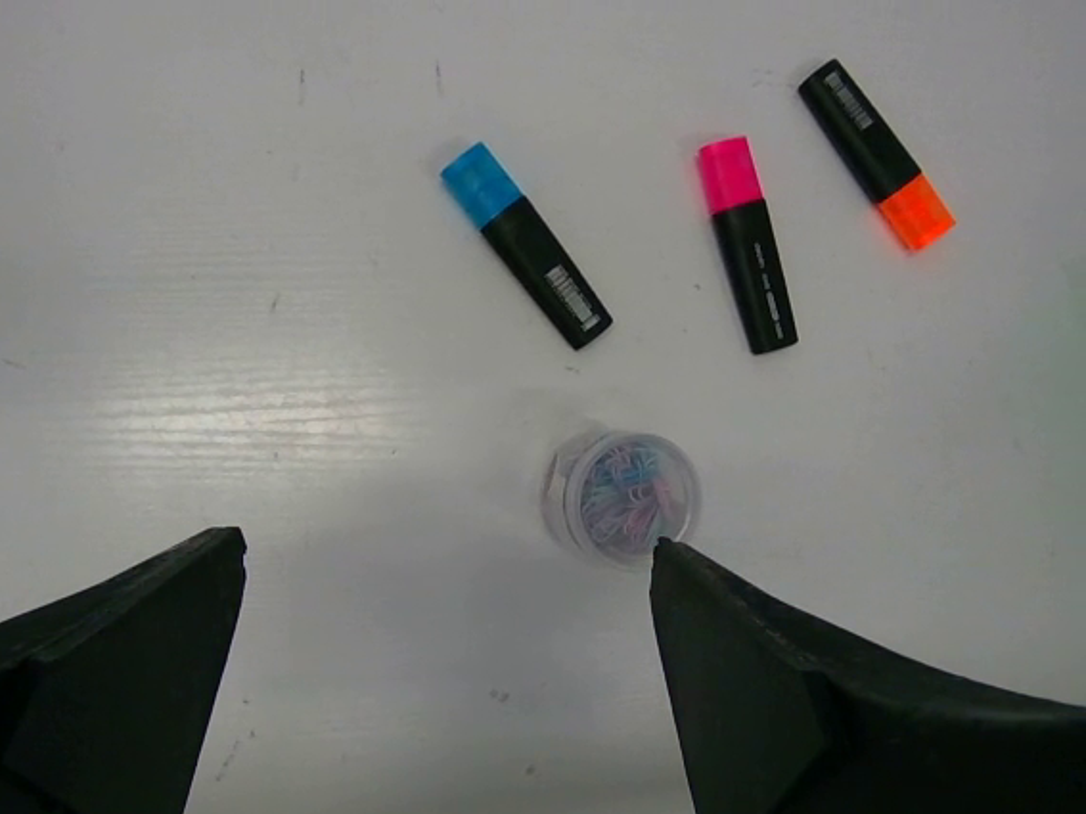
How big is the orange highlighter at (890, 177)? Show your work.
Real size ~ 10.5 cm
Edges: (813, 72), (936, 239)
Apparent size = sqrt((936 - 813)**2 + (239 - 72)**2) = 207 px
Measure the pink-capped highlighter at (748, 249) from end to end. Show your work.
Real size ~ 10.4 cm
Edges: (718, 143), (778, 349)
Apparent size = sqrt((778 - 718)**2 + (349 - 143)**2) = 215 px
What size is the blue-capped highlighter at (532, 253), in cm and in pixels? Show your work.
Real size ~ 10.4 cm
Edges: (459, 158), (596, 336)
Apparent size = sqrt((596 - 459)**2 + (336 - 158)**2) = 225 px
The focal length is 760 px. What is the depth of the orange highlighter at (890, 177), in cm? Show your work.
Depth = focal length * real size / apparent size = 760 * 10.5 / 207 = 38.6 cm
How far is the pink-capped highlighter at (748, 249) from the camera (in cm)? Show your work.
Depth = focal length * real size / apparent size = 760 * 10.4 / 215 = 36.8 cm
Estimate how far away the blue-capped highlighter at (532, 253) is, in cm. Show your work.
Depth = focal length * real size / apparent size = 760 * 10.4 / 225 = 35.1 cm
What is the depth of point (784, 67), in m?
0.382
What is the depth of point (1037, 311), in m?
0.403
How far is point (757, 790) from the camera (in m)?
0.093
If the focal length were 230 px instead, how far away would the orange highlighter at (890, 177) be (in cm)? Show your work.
Depth = focal length * real size / apparent size = 230 * 10.5 / 207 = 11.7 cm
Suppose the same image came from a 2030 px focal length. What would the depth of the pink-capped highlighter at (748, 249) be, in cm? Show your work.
Depth = focal length * real size / apparent size = 2030 * 10.4 / 215 = 98.2 cm
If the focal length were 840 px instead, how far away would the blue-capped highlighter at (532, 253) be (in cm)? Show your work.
Depth = focal length * real size / apparent size = 840 * 10.4 / 225 = 38.8 cm
